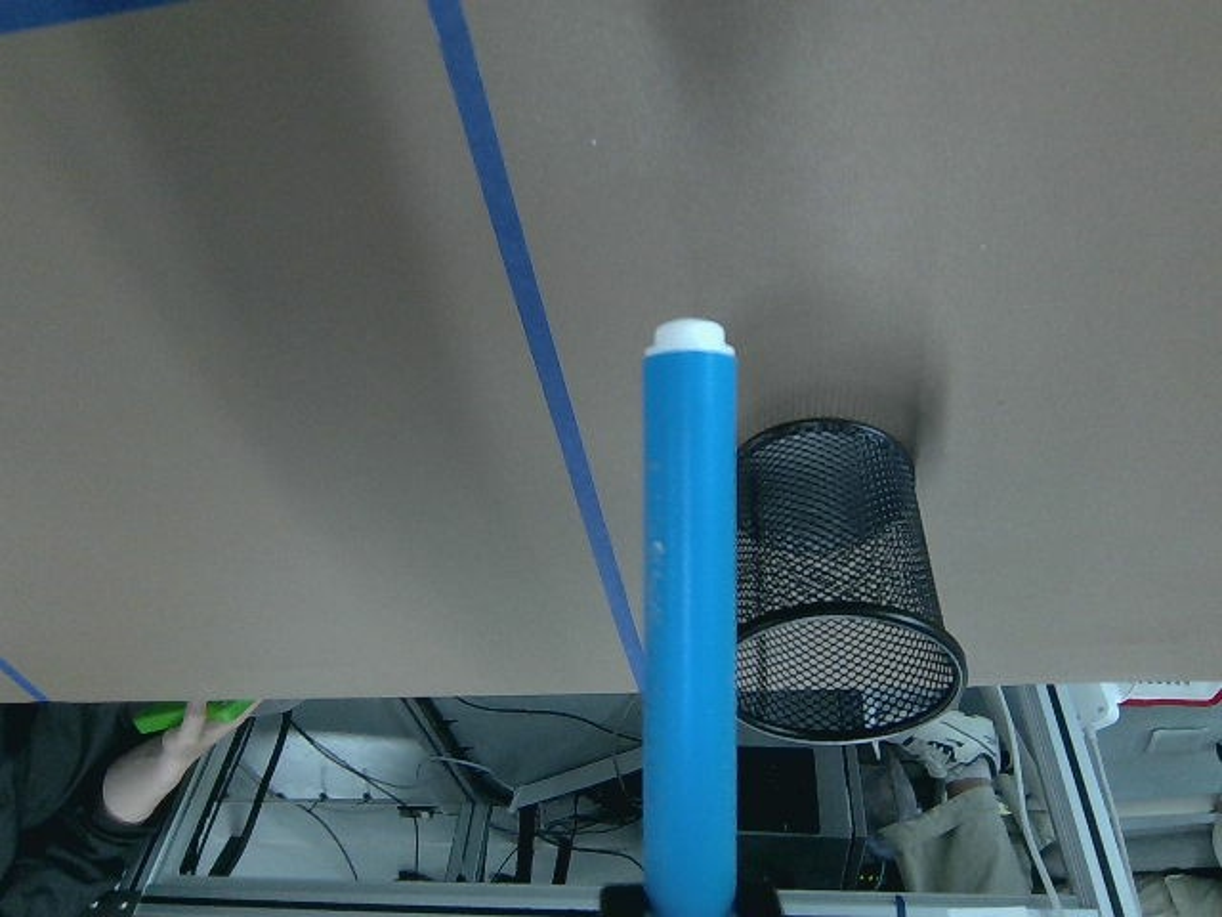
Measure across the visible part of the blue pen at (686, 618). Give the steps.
Physical size ≈ 1.3 cm
Edges: (646, 618), (734, 618)
Apparent size = 734 - 646 = 88 px
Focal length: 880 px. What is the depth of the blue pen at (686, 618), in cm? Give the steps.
Depth = focal length * physical size / apparent size = 880 * 1.3 / 88 = 13.0 cm
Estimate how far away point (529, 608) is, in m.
0.482
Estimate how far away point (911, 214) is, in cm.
27.8
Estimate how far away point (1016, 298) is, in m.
0.297
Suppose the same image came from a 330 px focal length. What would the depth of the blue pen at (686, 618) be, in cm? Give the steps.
Depth = focal length * physical size / apparent size = 330 * 1.3 / 88 = 4.9 cm
